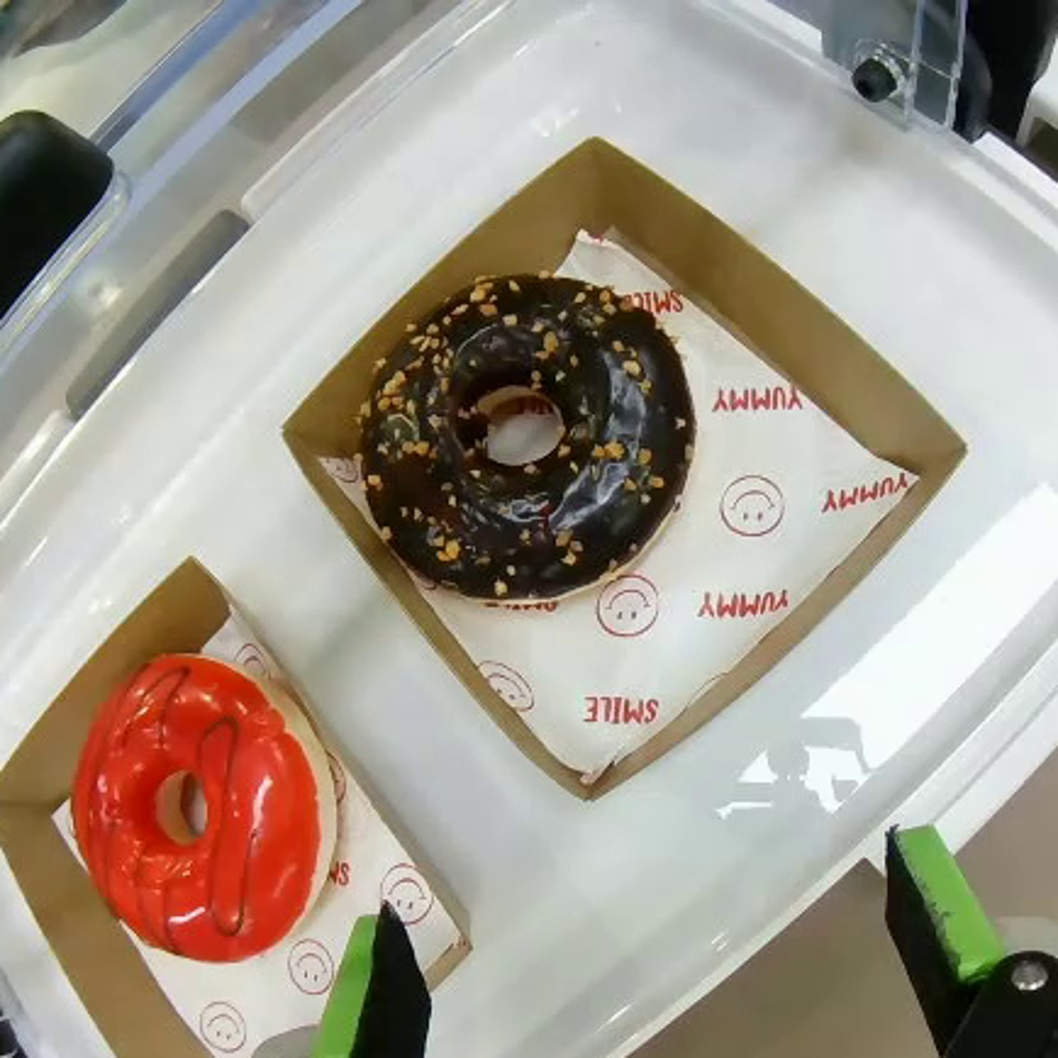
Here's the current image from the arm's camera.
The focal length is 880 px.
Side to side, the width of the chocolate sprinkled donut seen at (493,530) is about 9.1cm.
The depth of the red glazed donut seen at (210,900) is 22.8cm.
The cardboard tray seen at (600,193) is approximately 13.8cm in width.
